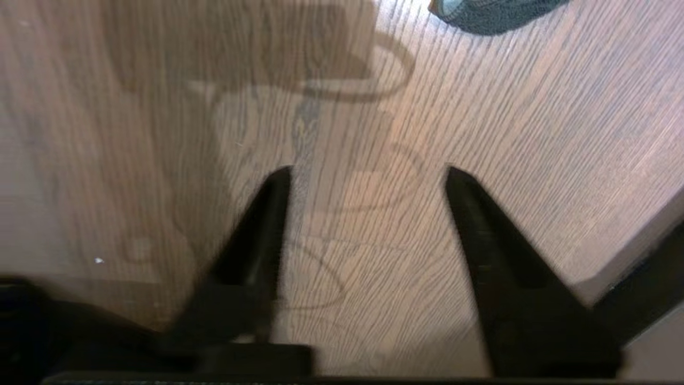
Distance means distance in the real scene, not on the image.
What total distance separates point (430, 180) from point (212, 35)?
0.216 metres

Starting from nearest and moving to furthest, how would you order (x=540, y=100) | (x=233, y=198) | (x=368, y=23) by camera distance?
(x=368, y=23), (x=540, y=100), (x=233, y=198)

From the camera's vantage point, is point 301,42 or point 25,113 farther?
point 25,113

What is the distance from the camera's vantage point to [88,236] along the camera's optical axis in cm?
36.5

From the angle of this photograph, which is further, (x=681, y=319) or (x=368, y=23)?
(x=681, y=319)

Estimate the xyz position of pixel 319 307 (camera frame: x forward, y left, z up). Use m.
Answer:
(0.437, 0.026, -0.146)

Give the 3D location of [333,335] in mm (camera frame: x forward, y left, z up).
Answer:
(476, 9, -198)

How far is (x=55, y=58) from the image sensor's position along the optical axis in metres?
0.257

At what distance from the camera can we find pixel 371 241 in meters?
0.370

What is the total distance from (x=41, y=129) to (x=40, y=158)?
33 millimetres

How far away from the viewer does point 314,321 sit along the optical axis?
0.455 metres

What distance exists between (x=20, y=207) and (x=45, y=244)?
0.171ft

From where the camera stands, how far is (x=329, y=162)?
1.019 ft

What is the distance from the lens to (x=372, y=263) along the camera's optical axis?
0.390 m

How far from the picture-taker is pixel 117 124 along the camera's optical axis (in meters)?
0.289

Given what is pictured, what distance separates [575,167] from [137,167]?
1.323ft

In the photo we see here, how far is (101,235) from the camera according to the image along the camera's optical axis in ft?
1.195
